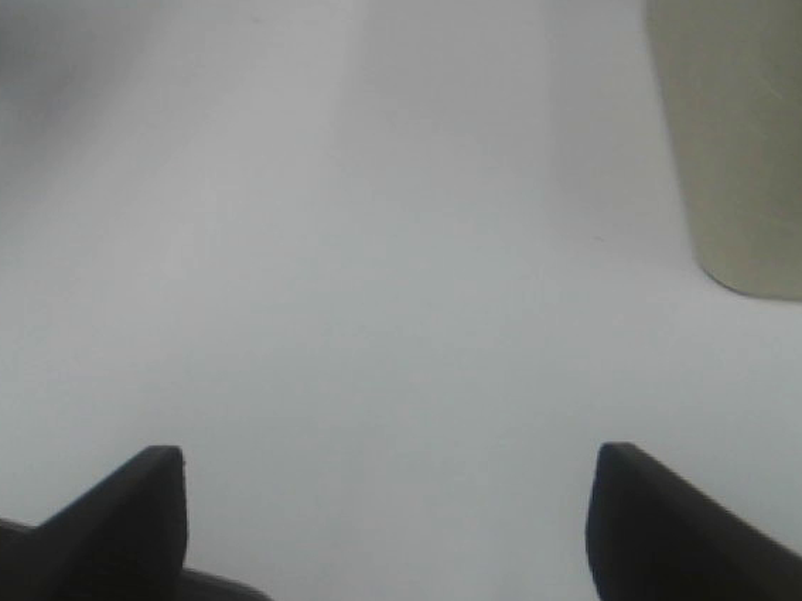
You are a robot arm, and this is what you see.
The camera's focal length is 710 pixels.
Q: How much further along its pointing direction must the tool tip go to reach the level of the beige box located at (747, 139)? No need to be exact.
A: 25 centimetres
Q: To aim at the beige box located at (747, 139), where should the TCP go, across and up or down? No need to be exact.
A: right 18 centimetres, then up 3 centimetres
